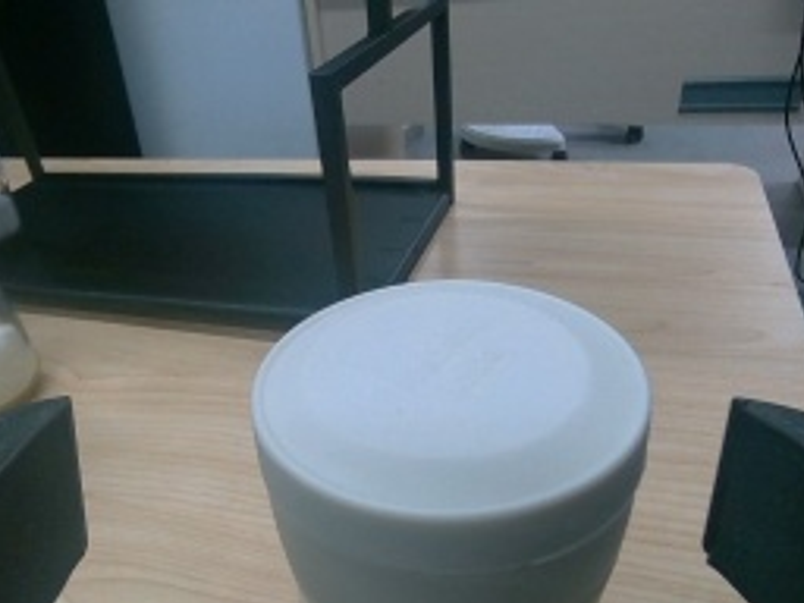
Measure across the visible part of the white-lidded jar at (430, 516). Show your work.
Real size ≈ 5.1 cm
Opposite edges: (274, 516), (629, 516)
Size in the image = 629 − 274 = 355 px
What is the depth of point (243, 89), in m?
1.710
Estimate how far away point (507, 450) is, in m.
0.090
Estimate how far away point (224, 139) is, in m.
1.814
